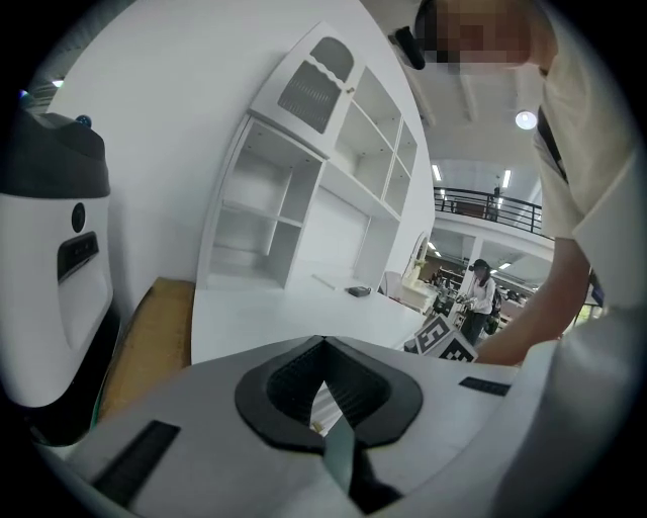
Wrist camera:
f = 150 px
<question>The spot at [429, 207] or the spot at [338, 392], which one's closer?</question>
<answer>the spot at [338, 392]</answer>
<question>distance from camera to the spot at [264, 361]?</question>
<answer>around 2.5 inches</answer>
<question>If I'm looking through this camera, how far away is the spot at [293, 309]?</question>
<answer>around 17.3 inches</answer>
